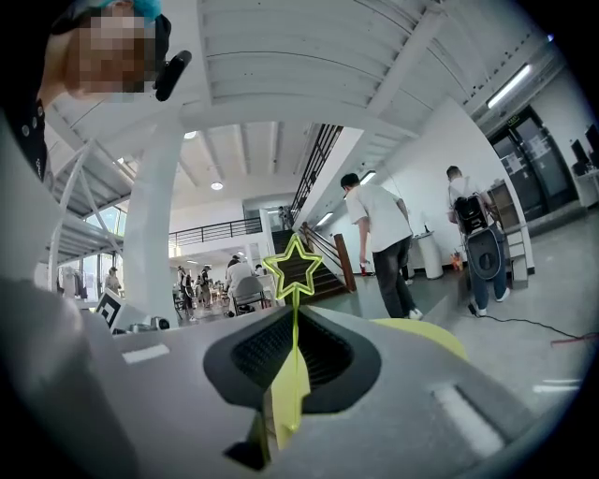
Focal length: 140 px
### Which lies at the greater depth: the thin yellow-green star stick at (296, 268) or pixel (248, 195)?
pixel (248, 195)

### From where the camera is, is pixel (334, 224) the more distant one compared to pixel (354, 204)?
yes

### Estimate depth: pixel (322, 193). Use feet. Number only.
10.7

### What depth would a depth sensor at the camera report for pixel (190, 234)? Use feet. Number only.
19.8

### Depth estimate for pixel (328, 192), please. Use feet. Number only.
10.6

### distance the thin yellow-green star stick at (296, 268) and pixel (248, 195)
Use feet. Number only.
17.5

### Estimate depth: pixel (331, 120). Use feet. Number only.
4.6

